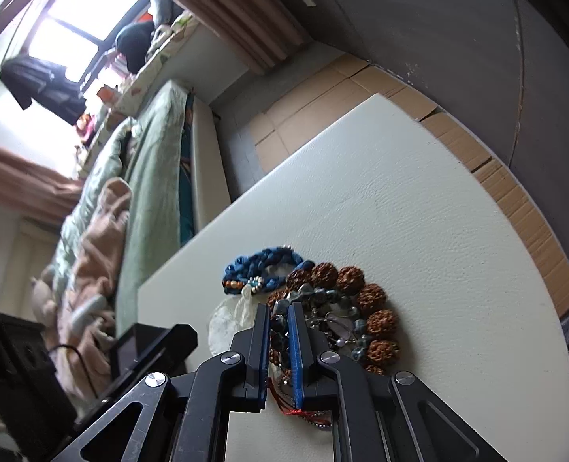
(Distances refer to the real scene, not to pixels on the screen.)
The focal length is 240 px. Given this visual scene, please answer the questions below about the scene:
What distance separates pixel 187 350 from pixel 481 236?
191mm

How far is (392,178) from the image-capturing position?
0.552ft

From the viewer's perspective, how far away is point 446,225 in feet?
0.436

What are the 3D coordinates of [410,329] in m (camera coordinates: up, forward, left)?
(-0.059, 0.126, -0.078)

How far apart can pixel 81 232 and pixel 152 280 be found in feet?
2.616

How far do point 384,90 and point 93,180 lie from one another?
1.202 meters

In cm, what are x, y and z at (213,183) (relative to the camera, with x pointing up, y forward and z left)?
(17.2, 84.2, 25.3)

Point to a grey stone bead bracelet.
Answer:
(323, 297)

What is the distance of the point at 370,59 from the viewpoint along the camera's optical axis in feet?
2.741

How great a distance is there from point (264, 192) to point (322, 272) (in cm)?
12.3

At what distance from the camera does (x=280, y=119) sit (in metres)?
1.087

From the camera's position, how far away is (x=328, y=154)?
214 millimetres

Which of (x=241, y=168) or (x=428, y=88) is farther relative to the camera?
(x=241, y=168)

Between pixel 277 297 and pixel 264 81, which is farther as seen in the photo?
pixel 264 81

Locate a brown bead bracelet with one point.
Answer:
[376, 297]

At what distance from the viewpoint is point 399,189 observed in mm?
162

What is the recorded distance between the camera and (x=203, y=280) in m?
0.257

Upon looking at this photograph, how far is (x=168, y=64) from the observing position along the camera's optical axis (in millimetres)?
1154

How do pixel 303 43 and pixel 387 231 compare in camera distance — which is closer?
pixel 387 231
